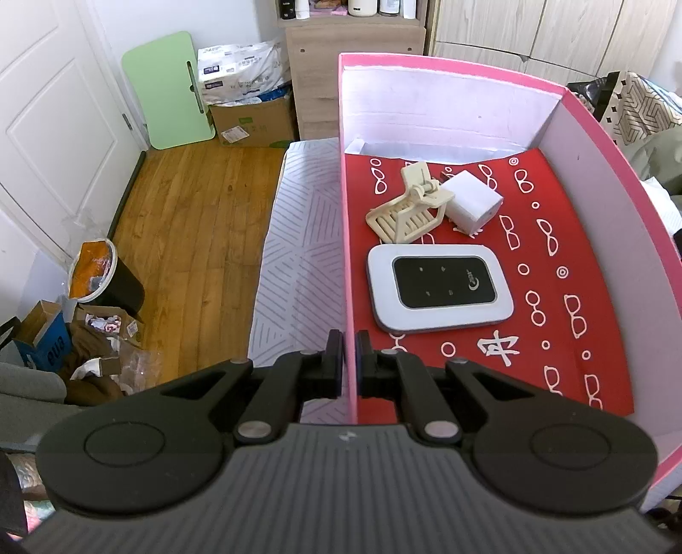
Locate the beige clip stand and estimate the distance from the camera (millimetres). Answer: (408, 209), 199mm
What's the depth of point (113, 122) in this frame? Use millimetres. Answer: 1032mm
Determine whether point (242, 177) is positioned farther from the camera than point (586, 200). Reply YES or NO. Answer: YES
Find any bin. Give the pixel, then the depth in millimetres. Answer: (106, 281), 735mm
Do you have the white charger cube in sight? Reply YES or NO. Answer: YES
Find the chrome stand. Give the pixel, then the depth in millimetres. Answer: I can't answer that: there isn't a chrome stand in the photo.
